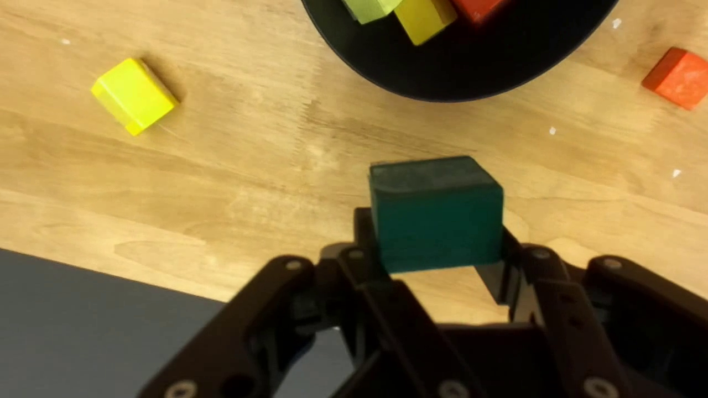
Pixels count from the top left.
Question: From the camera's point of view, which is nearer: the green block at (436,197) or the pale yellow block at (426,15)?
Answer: The green block

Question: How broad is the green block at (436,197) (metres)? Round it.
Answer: Around 0.04 metres

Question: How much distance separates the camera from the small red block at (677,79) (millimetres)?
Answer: Around 262 millimetres

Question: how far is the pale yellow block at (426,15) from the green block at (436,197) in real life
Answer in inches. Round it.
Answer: Around 6 inches

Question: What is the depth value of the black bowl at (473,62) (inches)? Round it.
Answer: Around 9 inches

